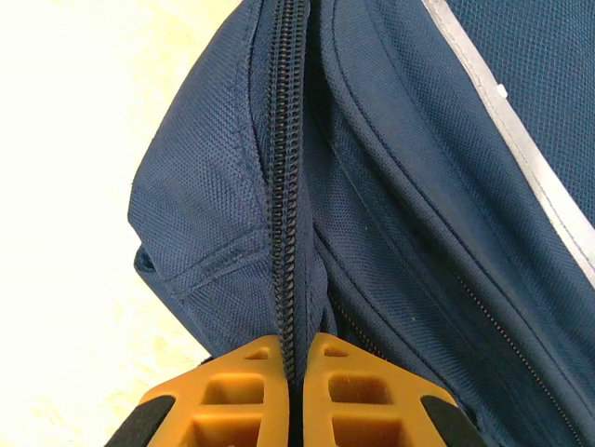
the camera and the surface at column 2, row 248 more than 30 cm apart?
no
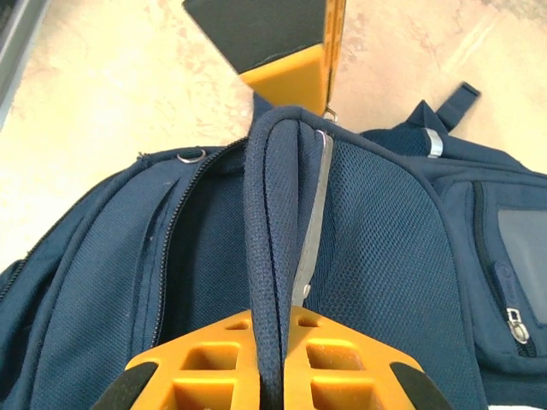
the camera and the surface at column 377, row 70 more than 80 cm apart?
no
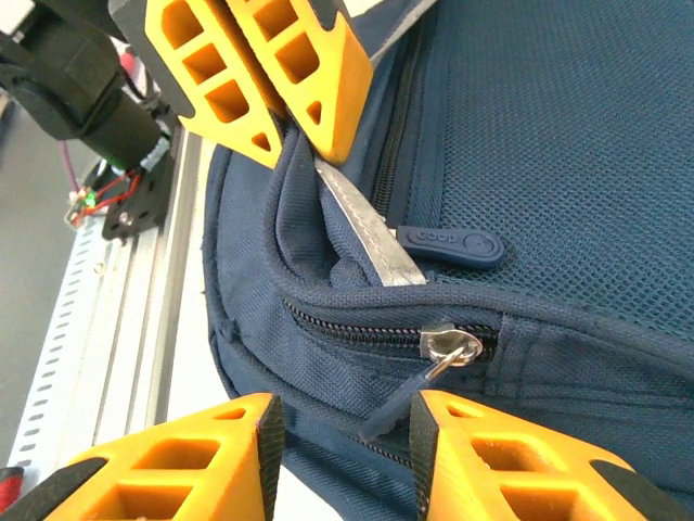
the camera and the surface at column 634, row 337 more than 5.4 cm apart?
yes
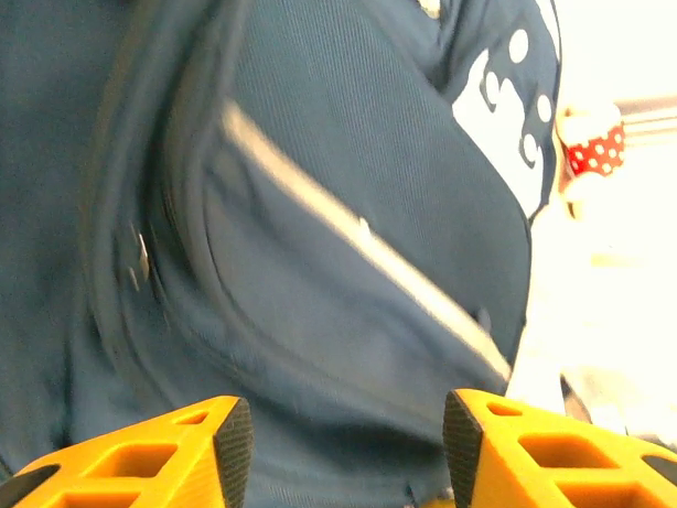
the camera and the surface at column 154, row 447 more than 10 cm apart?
no
